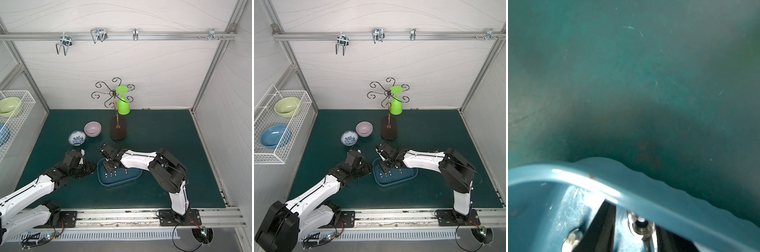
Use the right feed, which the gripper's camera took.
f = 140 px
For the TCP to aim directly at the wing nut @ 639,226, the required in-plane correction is 0.6 centimeters to the right and 2.4 centimeters down.
